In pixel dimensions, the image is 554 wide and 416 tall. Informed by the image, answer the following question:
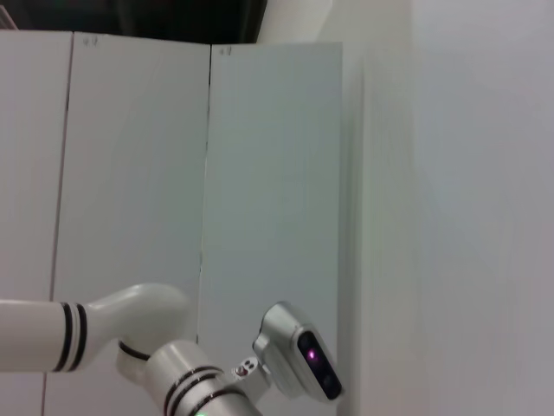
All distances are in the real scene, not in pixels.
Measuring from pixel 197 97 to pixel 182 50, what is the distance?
0.133 meters

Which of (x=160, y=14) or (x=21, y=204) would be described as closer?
(x=21, y=204)

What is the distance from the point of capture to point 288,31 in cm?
226.6

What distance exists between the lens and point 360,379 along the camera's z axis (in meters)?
1.194

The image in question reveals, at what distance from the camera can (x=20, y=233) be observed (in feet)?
4.137

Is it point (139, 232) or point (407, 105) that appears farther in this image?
point (139, 232)

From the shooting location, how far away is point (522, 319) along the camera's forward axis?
0.635m

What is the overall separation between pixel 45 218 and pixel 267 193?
1.760ft

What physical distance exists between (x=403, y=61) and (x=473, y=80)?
0.910 feet

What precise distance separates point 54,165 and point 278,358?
3.377 feet

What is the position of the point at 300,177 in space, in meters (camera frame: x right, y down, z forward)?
(0.045, -0.084, 1.331)

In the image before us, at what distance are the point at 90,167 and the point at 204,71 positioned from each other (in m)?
0.379

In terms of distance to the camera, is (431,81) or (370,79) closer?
(431,81)

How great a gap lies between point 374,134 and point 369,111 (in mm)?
70

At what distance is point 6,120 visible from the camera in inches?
50.96

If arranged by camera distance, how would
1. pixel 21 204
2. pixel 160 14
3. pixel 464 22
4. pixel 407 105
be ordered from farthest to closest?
1. pixel 160 14
2. pixel 21 204
3. pixel 407 105
4. pixel 464 22

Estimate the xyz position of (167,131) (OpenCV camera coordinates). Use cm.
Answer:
(-29.3, -20.0, 133.4)

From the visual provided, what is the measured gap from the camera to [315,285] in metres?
1.285

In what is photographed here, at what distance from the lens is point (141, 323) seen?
0.470 m

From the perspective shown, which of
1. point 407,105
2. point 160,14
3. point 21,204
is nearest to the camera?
point 407,105

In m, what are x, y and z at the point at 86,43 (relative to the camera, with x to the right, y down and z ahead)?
(-0.499, -0.424, 1.347)

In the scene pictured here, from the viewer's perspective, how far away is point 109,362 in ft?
4.067

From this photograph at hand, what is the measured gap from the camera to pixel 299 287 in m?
1.284
